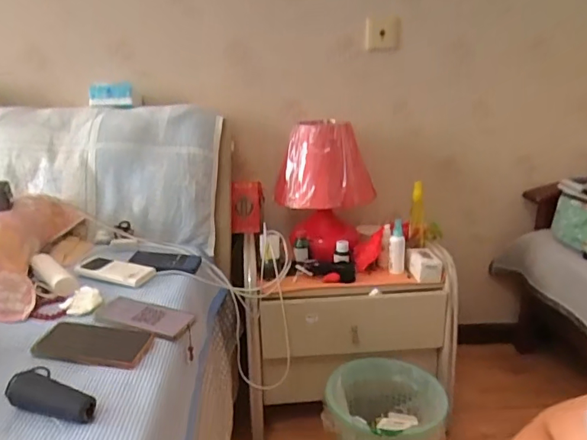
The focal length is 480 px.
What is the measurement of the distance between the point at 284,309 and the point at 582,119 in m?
1.07

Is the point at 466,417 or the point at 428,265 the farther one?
the point at 466,417

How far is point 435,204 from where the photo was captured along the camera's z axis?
4.846 feet

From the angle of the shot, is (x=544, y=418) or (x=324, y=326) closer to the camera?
(x=544, y=418)

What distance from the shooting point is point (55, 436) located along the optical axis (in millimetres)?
545

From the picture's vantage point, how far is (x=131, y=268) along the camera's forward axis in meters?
0.92

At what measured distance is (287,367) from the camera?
3.734ft

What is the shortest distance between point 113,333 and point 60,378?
0.10 meters

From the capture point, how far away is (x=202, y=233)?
3.845 feet

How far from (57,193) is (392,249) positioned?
0.80 meters

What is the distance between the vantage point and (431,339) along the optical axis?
1168 millimetres

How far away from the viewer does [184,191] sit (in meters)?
1.13

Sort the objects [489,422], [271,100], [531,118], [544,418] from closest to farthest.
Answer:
[544,418] → [271,100] → [489,422] → [531,118]

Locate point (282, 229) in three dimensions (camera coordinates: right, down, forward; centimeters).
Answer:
(-3.1, 2.6, 135.9)

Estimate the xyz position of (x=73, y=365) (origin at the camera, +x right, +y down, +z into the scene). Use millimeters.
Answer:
(-312, 207, 671)

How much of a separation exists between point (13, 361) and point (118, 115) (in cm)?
70.8

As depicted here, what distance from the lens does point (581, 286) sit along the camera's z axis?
3.834ft

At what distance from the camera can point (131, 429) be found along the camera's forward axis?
0.58 m

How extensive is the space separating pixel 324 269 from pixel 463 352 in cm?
70.3

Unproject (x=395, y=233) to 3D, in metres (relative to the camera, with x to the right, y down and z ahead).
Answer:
(0.249, 0.034, 1.168)

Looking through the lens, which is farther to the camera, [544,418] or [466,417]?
[466,417]

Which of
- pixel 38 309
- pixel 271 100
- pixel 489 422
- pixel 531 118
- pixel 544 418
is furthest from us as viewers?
pixel 531 118

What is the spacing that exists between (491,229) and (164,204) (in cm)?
100.5
